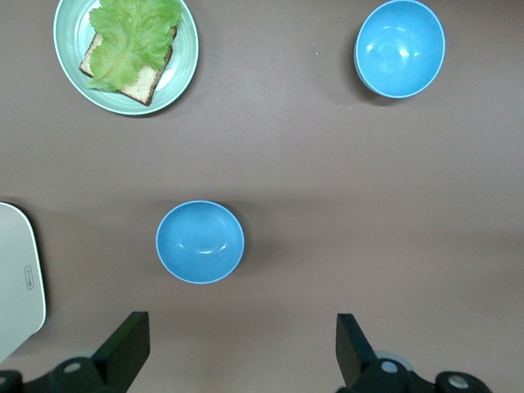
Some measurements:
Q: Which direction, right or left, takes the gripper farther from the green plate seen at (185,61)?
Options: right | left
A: right
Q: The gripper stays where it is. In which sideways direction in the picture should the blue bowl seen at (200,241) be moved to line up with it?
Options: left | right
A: right
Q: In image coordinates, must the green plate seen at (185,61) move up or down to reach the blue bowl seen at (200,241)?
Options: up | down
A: down
